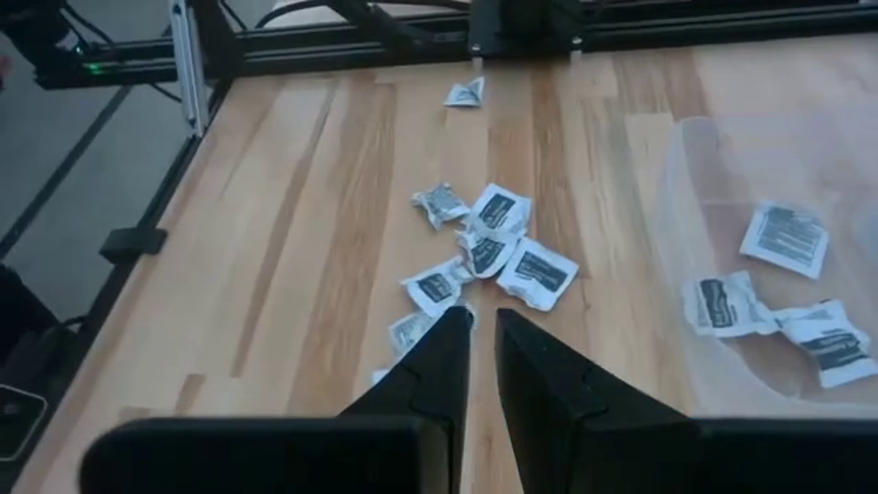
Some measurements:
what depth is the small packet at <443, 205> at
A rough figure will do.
approx. 388 mm

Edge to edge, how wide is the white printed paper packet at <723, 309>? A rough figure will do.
approx. 51 mm

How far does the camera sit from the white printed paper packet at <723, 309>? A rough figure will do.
approx. 306 mm

